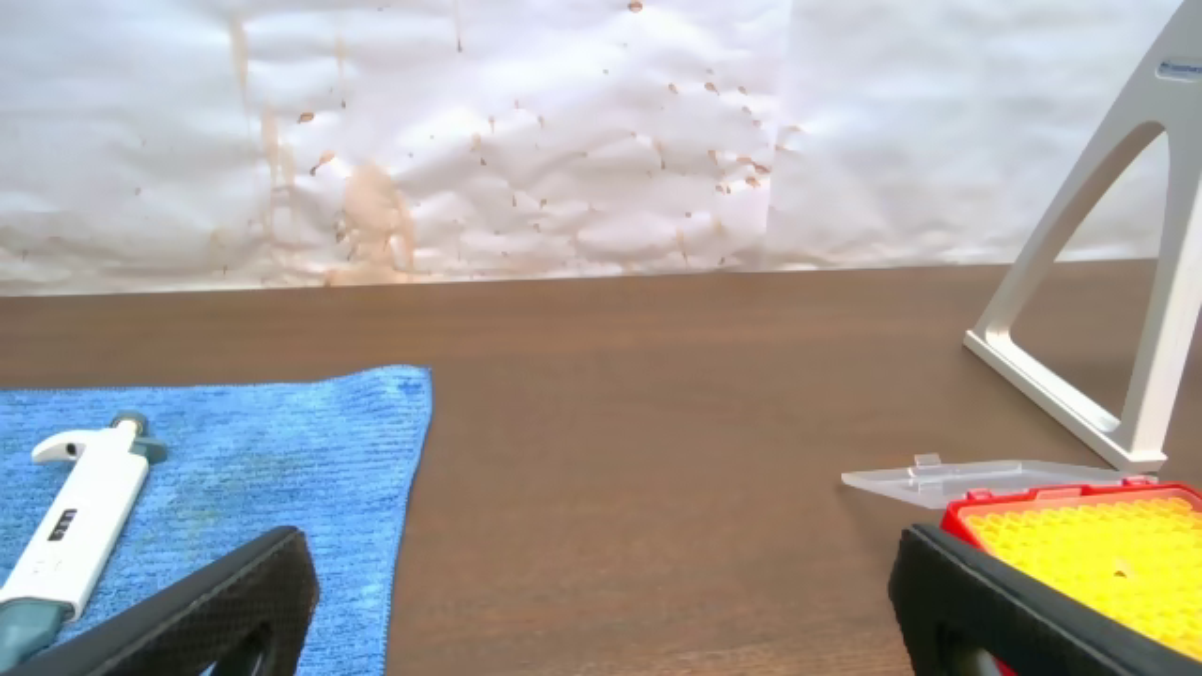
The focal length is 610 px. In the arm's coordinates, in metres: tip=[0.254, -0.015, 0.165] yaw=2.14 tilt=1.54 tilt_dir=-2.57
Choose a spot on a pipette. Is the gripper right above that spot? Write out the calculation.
Pipette: at (76, 536)
Going straight down, the gripper lands: below the image
Gap right in the image ≈ -0.254 m
Gap up in the image ≈ 0.128 m
Image right, in the arm's axes = (cos(yaw), sin(yaw)) = (cos(2.14), sin(2.14)) = (-0.539, 0.842)
Image up, in the arm's axes = (-sin(yaw), cos(yaw)) = (-0.842, -0.539)
Move = gap right × image right + gap up × image up = -0.254 × (-0.539, 0.842) + 0.128 × (-0.842, -0.539) = (0.029, -0.283) m
Goal = tip + move = (0.254, -0.015) + (0.029, -0.283) = (0.283, -0.298) m
Distance to move = √(0.029² + (-0.283)²) = 0.284 m
Lined up (within 0.02 m)? 0.284 ≥ 0.02, so no
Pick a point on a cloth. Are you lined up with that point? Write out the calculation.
Cloth: at (284, 472)
Going straight down, the gripper lands: below the image
Gap right in the image ≈ -0.192 m
Gap up in the image ≈ 0.202 m
Image right, in the arm's axes = (cos(yaw), sin(yaw)) = (cos(2.14), sin(2.14)) = (-0.539, 0.842)
Image up, in the arm's axes = (-sin(yaw), cos(yaw)) = (-0.842, -0.539)
Move = gap right × image right + gap up × image up = -0.192 × (-0.539, 0.842) + 0.202 × (-0.842, -0.539) = (-0.067, -0.271) m
Goal = tip + move = (0.254, -0.015) + (-0.067, -0.271) = (0.187, -0.286) m
Distance to move = √((-0.067)² + (-0.271)²) = 0.279 m
Lined up (within 0.02 m)? 0.279 ≥ 0.02, so no
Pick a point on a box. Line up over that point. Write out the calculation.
Box: at (1090, 547)
Going straight down, the gripper lands: below the image
Gap right in the image ≈ 0.206 m
Gap up in the image ≈ 0.127 m
Image right, in the arm's axes = (cos(yaw), sin(yaw)) = (cos(2.14), sin(2.14)) = (-0.539, 0.842)
Image up, in the arm's axes = (-sin(yaw), cos(yaw)) = (-0.842, -0.539)
Move = gap right × image right + gap up × image up = 0.206 × (-0.539, 0.842) + 0.127 × (-0.842, -0.539) = (-0.218, 0.105) m
Goal = tip + move = (0.254, -0.015) + (-0.218, 0.105) = (0.036, 0.090) m
Distance to move = √((-0.218)² + 0.105²) = 0.242 m
Lined up already (within 0.02 m)? 0.242 ≥ 0.02, so no
